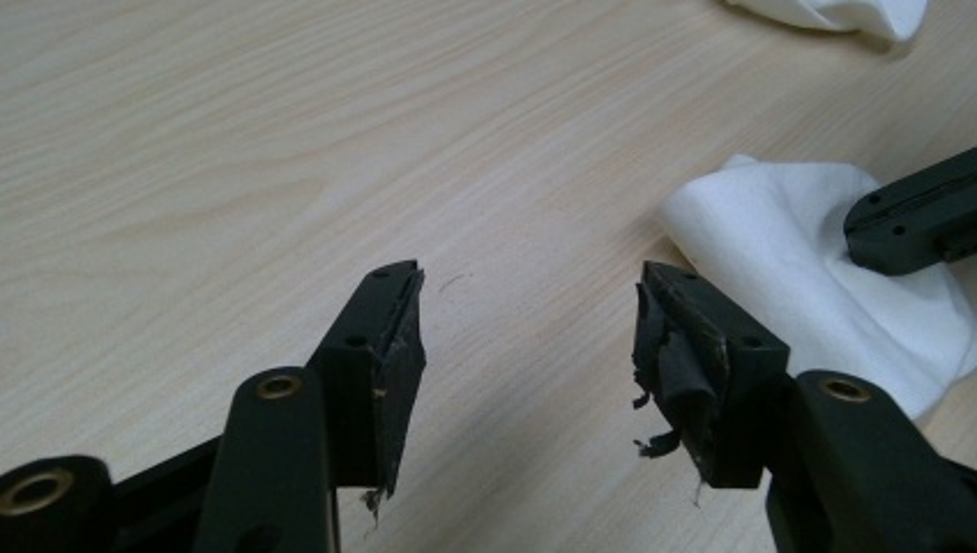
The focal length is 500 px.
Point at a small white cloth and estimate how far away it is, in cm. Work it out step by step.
Location: (869, 326)
Endpoints: (729, 163), (941, 394)
Size in pixels = sqrt((941 - 729)^2 + (394 - 163)^2) = 314 px
Actual size ≈ 8.8 cm
Distance from the camera = focal length * actual size / size in pixels = 500 * 8.8 / 314 = 14.0 cm
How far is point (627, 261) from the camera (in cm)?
16.4
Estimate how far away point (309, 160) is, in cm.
17.6
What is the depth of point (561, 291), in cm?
15.5
